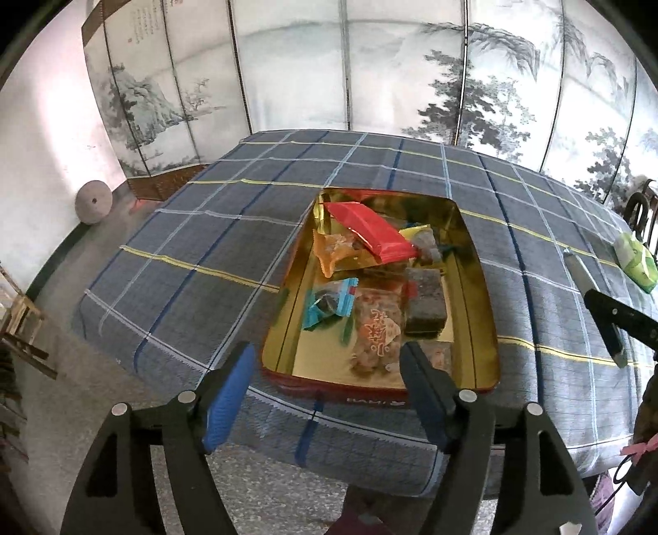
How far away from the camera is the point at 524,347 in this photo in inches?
7.58

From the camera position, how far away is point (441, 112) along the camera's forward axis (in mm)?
809

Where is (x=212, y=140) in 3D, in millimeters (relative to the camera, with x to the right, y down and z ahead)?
(-675, -806, 1206)

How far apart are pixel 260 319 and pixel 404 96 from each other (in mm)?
1060

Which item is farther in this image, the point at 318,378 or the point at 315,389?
the point at 318,378

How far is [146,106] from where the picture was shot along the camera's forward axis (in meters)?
1.013

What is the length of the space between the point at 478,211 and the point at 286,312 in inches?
13.11

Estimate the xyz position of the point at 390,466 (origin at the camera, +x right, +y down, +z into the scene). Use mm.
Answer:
(46, 139, 146)

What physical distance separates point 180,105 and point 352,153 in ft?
4.327

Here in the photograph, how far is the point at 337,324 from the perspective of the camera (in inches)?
9.14

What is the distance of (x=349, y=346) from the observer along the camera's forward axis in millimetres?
217

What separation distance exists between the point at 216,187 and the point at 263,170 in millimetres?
99

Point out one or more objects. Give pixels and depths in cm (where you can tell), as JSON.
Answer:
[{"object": "floor", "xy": [62, 391]}, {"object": "teal packet", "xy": [329, 307], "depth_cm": 21.6}, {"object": "red toffee tin", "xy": [284, 288], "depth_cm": 20.8}, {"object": "red packet", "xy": [370, 233], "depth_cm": 24.2}, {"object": "dark bar", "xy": [424, 303], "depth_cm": 20.9}, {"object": "orange packet", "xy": [333, 251], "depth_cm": 25.9}]

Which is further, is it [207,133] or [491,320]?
[207,133]

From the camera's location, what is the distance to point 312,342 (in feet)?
0.726

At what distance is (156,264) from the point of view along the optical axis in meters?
0.307

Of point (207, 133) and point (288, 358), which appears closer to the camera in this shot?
point (288, 358)

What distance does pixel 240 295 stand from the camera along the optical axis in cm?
26.2
